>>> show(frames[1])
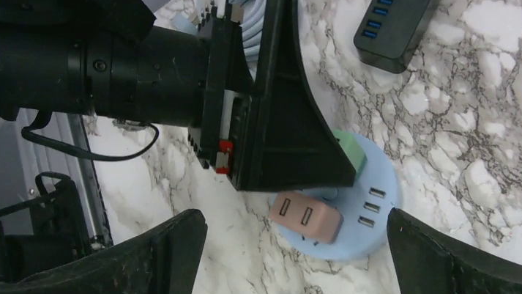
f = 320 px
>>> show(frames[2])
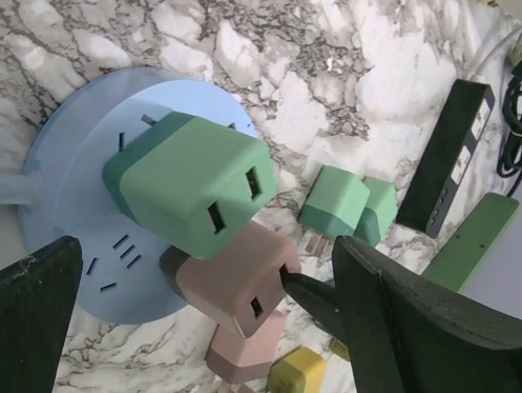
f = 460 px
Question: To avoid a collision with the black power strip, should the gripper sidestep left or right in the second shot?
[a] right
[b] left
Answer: b

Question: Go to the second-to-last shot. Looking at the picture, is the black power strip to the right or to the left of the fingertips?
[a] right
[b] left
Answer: a

